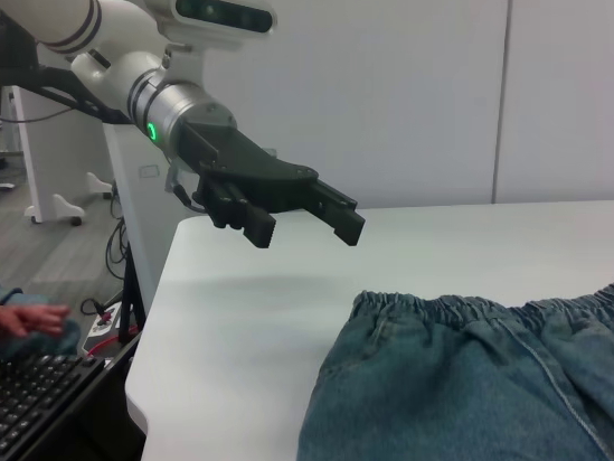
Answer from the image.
what depth is the table at x=308, y=231 at
Report lengths in meters. Round it. -> 0.77
What's the depth of the waistband at x=468, y=309 in this frame (meters)? Round it. -> 0.52
What is the depth value of the spot at x=573, y=172 (meters)? Round it. -> 0.83
The spot at x=145, y=156 vs the spot at x=268, y=144: how much deeper into the scene is the first (meters)? Round it. -> 0.87
what depth is the spot at x=106, y=316 at
Report lengths in meters. Round it. -> 2.15
